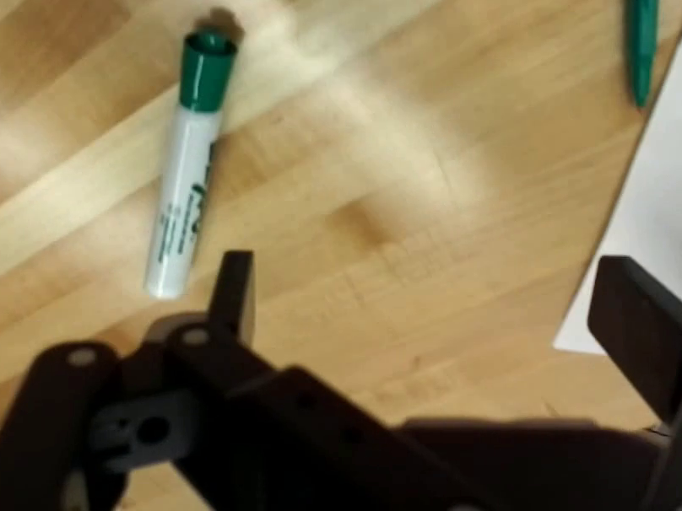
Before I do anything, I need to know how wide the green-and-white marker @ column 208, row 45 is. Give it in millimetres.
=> 16mm
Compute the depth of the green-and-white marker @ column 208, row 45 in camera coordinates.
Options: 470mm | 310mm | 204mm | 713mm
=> 204mm
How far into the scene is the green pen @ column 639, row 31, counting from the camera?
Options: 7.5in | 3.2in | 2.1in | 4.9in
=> 7.5in
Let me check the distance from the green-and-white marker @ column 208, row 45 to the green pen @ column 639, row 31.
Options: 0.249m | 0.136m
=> 0.136m
